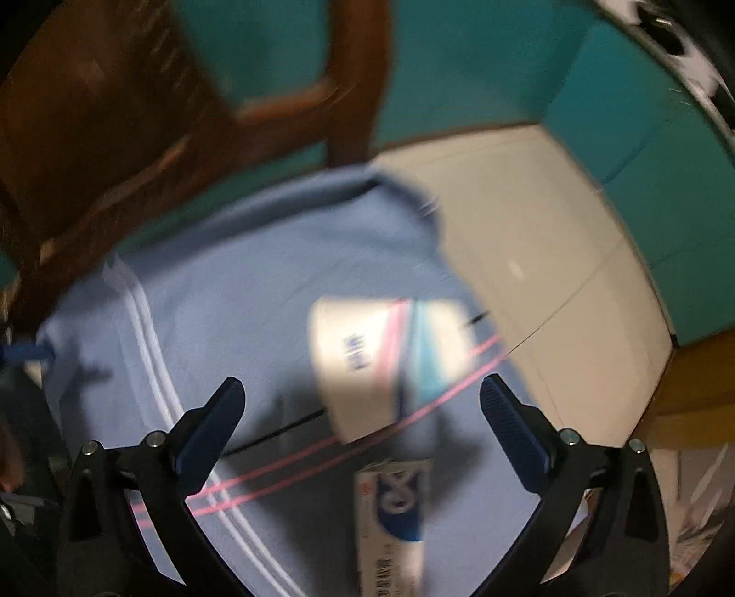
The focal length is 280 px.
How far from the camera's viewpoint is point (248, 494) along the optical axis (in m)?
0.158

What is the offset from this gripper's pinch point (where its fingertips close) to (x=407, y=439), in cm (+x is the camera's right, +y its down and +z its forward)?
(3.0, 6.4, 5.2)

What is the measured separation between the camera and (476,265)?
0.721m

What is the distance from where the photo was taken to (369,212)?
0.774 feet

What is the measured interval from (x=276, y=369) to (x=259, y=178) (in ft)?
0.470

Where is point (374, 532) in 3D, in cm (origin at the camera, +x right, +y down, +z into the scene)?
(0.7, 15.5, 13.9)

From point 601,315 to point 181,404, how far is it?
1090 mm

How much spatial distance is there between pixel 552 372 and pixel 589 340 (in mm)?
205

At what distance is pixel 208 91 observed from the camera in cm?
10.4

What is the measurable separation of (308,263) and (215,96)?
0.469ft

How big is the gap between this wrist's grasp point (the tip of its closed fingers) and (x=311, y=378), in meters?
0.076

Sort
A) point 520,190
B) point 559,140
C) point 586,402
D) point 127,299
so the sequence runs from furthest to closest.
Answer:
1. point 559,140
2. point 520,190
3. point 586,402
4. point 127,299

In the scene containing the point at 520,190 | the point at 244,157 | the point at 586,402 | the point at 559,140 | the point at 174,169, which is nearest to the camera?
the point at 174,169

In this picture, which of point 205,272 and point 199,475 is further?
point 205,272

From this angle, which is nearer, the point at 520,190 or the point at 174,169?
the point at 174,169

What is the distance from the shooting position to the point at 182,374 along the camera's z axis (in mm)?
184

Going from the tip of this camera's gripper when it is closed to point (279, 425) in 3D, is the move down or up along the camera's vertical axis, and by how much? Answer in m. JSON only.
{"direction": "down", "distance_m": 0.054}

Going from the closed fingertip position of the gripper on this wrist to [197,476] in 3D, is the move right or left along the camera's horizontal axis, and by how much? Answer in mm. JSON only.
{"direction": "left", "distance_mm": 60}

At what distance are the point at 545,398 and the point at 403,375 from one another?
0.668 metres

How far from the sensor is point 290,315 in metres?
0.206

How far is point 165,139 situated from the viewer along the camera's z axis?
11.5 cm

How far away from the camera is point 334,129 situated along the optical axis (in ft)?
0.561

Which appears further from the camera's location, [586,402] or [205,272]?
[586,402]

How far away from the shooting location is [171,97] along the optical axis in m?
0.094

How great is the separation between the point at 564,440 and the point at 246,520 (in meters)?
0.213

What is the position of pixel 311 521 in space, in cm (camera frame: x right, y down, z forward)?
(-3.8, 16.2, 15.5)

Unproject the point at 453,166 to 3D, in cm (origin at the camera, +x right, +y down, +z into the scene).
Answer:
(29.5, -43.4, 82.9)
